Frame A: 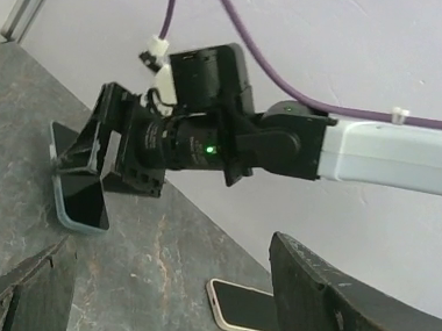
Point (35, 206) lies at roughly 51 centimeters from the camera.
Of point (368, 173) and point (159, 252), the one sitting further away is point (159, 252).
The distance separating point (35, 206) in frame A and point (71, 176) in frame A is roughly 5 centimeters.
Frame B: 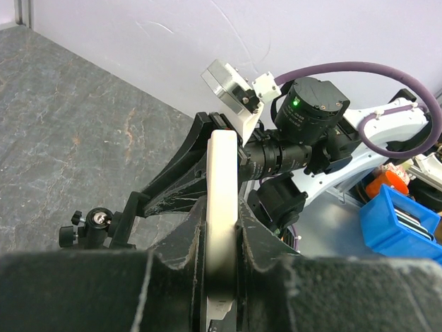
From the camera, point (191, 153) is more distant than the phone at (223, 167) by 19 centimeters.
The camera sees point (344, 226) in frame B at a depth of 74 centimeters.
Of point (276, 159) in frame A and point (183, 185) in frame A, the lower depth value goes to point (276, 159) in frame A.
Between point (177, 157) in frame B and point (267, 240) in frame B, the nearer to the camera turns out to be point (267, 240) in frame B.
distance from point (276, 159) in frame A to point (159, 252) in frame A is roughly 27 centimeters
